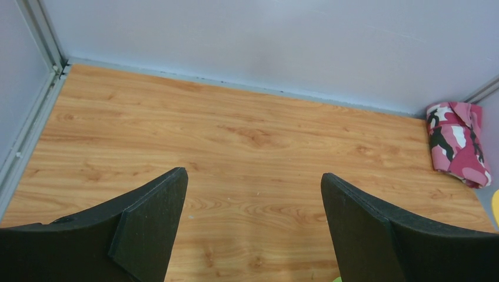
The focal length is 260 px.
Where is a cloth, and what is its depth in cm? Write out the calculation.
Pixel: (452, 117)
Endpoints: (430, 149), (479, 142)
Size in the image = sqrt((479 - 430)^2 + (149 - 142)^2) = 49 px
True size ≈ 15.3 cm
Distance from the camera = focal length * true size / size in the image = 260 * 15.3 / 49 = 81.2 cm
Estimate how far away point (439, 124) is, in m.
0.79
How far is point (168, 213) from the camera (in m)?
0.12
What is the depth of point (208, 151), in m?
0.56
